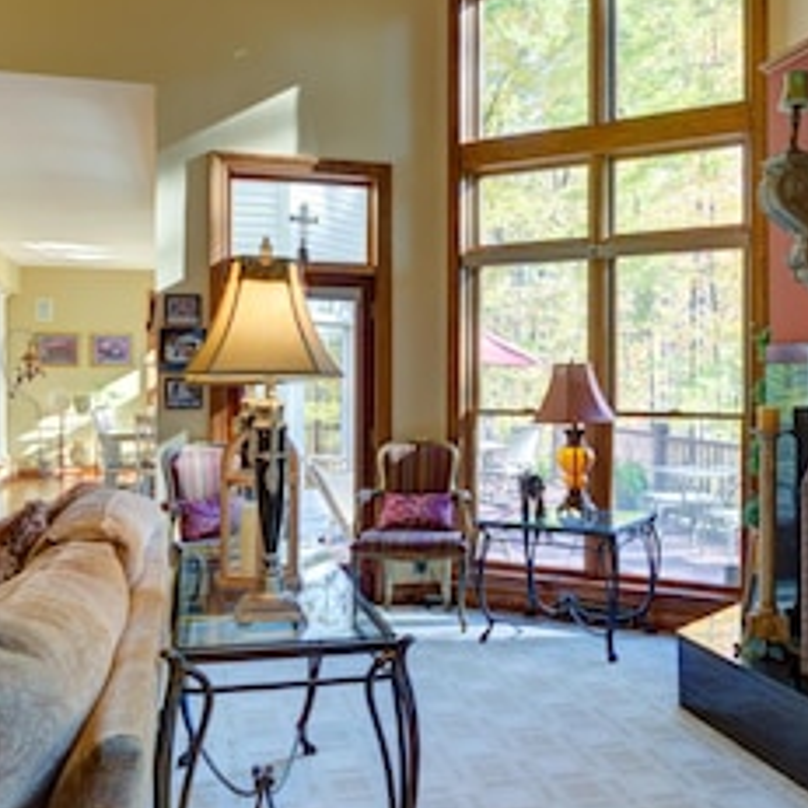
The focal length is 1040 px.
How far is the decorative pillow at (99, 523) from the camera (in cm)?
289.1
